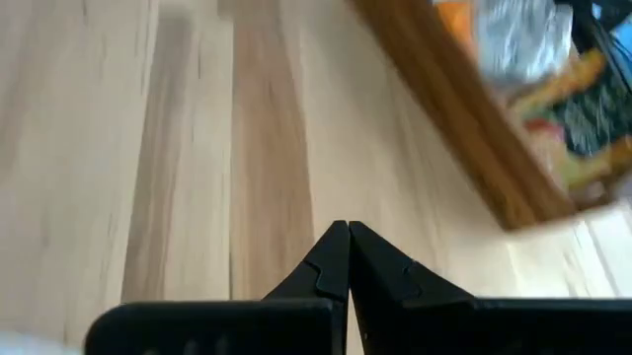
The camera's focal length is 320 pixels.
The depth of the surface at (296, 65) exceeds that of the surface at (329, 324) by 177mm.
Looking through the camera, the surface at (330, 290) is about 61mm away.
In this image, the depth of the surface at (71, 320) is roughly 126mm.
Judging by eye, the surface at (5, 312) is 120mm from the camera.
The surface at (80, 179) has a depth from the camera of 145mm.
The z-distance from the camera to the surface at (485, 240) is 209mm.
The segment joining the surface at (5, 312) and the surface at (80, 179) has a length of 56mm.
